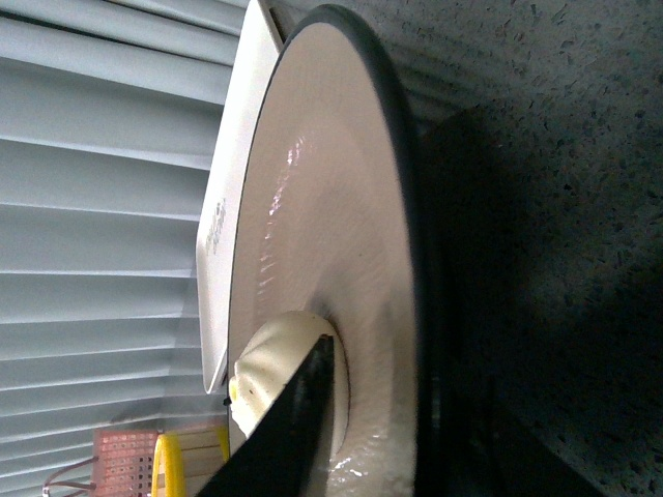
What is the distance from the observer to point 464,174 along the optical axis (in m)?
0.14

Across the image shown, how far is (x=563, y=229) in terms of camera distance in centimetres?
10.7

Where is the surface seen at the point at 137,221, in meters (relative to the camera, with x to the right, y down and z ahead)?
(-0.341, -0.057, 0.721)

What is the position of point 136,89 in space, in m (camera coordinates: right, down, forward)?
(-0.255, -0.214, 0.533)

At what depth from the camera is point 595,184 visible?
100 millimetres

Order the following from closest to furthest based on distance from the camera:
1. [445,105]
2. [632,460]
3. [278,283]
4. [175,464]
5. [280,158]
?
[632,460] < [445,105] < [280,158] < [278,283] < [175,464]

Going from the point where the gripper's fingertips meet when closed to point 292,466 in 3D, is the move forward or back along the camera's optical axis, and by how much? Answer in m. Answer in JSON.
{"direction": "back", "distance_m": 0.041}

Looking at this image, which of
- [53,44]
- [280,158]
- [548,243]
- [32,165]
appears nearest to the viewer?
[548,243]

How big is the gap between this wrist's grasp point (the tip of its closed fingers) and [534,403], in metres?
0.05

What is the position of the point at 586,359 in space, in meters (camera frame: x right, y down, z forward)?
(0.062, 0.026, 0.099)

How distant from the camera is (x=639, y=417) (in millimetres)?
88

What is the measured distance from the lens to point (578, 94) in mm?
106

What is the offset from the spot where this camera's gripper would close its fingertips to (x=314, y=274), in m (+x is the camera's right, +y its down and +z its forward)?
(-0.016, -0.013, 0.087)

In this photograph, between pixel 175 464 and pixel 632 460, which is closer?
pixel 632 460

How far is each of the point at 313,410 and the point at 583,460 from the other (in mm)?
73

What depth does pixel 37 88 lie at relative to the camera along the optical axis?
0.49 m

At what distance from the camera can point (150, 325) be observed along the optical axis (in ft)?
3.12

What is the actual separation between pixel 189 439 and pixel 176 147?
0.38 metres

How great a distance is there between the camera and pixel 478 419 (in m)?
0.07

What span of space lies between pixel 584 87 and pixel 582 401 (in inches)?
3.10

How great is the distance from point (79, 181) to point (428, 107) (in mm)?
601

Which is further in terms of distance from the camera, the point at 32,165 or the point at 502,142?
the point at 32,165

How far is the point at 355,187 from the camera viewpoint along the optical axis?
0.16m

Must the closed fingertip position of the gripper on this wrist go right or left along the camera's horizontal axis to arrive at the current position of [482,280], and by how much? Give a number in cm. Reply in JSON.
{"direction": "right", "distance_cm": 4.0}

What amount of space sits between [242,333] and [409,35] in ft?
0.61

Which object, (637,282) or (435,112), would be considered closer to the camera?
(637,282)

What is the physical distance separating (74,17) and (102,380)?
2.999ft
